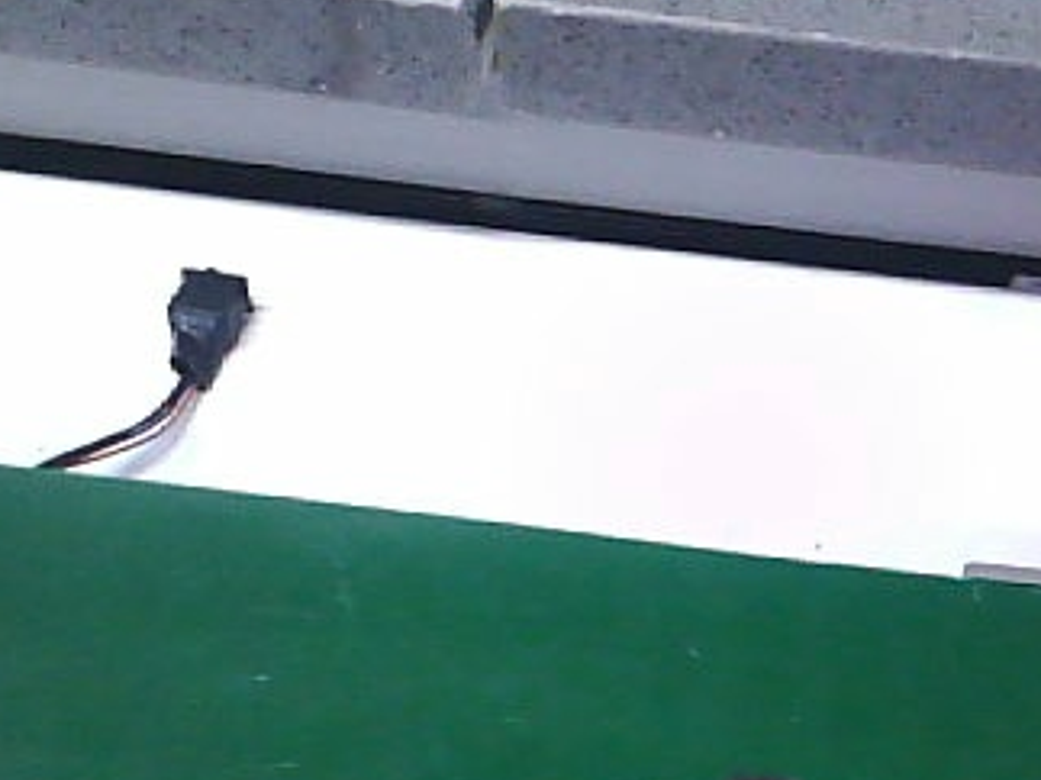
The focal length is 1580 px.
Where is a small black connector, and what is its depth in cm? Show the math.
Pixel: (207, 311)
Edges: (178, 371), (226, 276)
Size in the image = √((226 − 178)² + (371 − 276)²) = 106 px
Actual size ≈ 3.4 cm
Distance = focal length × actual size ÷ size in the image = 1580 × 3.4 ÷ 106 = 50.7 cm
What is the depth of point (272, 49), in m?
0.481
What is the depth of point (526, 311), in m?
0.516
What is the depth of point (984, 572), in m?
0.371
